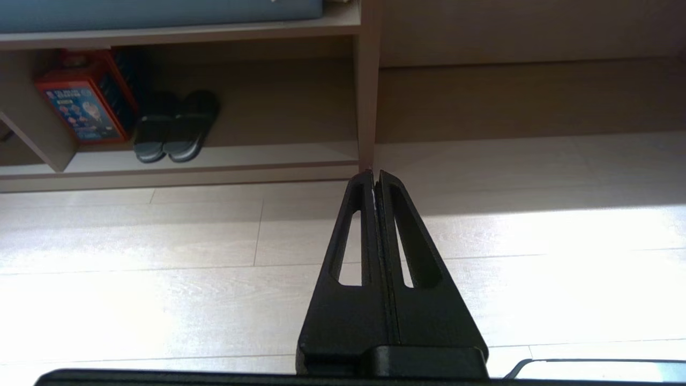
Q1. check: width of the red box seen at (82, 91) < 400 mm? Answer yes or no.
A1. Yes.

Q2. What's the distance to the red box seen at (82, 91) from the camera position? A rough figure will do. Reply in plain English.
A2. About 846 mm from the camera.

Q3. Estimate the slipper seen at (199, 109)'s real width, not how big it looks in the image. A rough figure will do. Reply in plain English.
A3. It's about 101 mm across.

